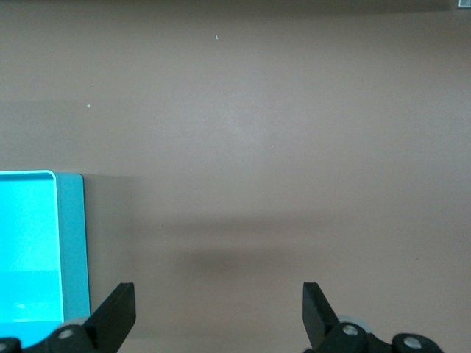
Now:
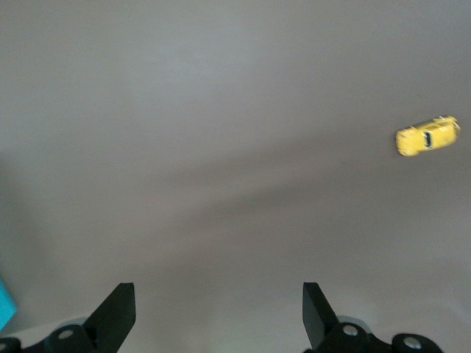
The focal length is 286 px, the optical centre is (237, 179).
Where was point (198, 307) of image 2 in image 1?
out of view
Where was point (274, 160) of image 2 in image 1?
[361, 241]
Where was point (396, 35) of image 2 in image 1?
out of view
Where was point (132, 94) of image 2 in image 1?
[264, 158]
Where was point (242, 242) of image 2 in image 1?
hidden
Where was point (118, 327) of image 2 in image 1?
on the gripper
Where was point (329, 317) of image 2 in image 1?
on the gripper
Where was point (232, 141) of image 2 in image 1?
[331, 216]
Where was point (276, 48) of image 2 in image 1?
[385, 154]
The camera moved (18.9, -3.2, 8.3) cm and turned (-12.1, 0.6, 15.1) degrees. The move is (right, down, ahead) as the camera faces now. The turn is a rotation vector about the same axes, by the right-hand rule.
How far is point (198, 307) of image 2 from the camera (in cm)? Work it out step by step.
Match in image 1: out of view, so can't triangulate
Depth ≈ 57.3 cm
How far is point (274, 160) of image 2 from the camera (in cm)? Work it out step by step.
Match in image 1: (361, 241)
Lens distortion: small
Corrected for the turn = (361, 241) rotated by (12.1, -0.6, -15.1) degrees = (360, 147)
Disparity in x = 360 - 274 = 86 px
Pixels from centre = 360 - 237 = 123 px
Depth = (focal length · move right - pixels from centre · move ahead) / disparity = (286 · 18.9 - 123 · 8.3) / 86 = (5405.4 - 1020.9) / 86 = 4384.5 / 86 = 51.0 cm
